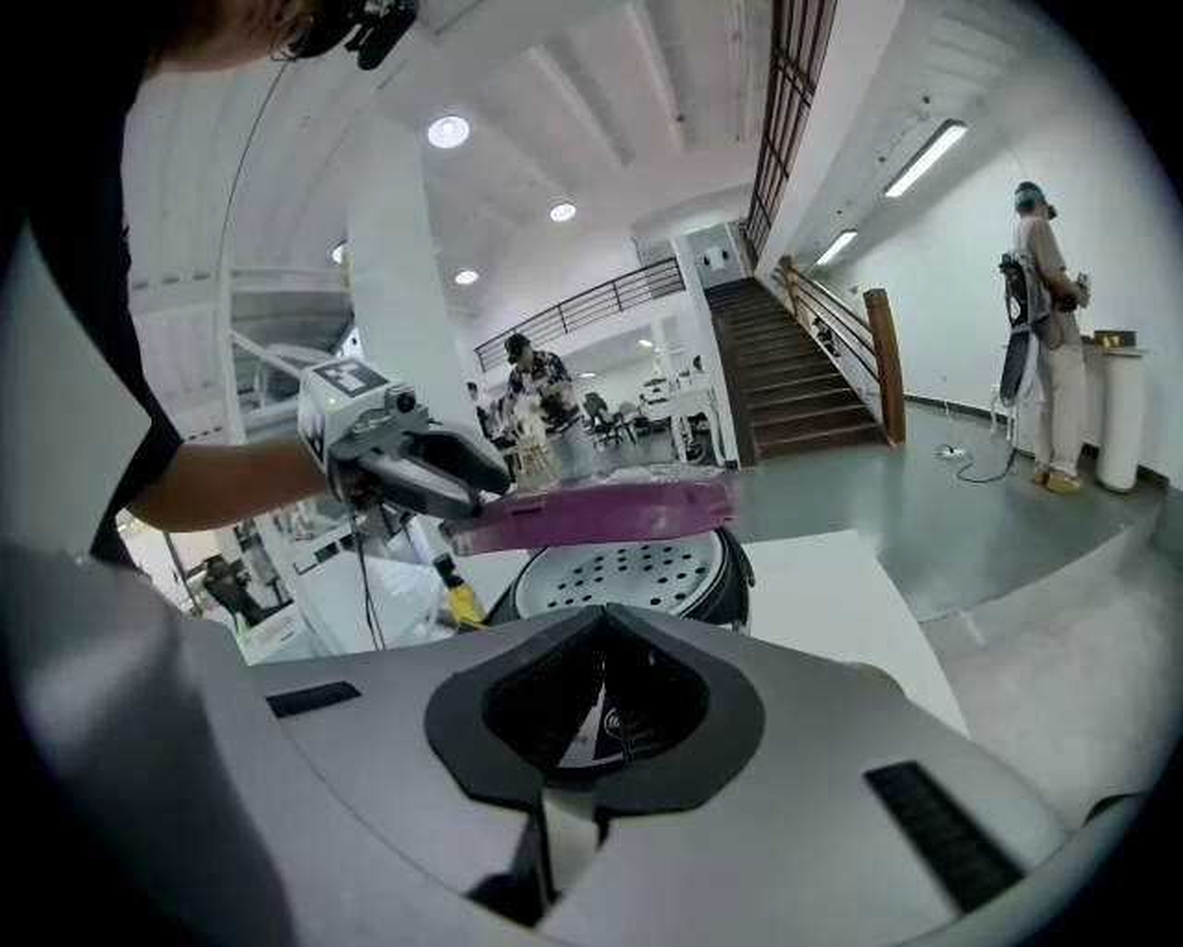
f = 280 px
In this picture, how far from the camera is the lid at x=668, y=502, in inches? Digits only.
6.3
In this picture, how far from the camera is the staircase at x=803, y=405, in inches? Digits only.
96.7
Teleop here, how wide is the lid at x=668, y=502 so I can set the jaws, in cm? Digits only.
3.8
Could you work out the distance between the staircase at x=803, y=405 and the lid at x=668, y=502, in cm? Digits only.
310.0
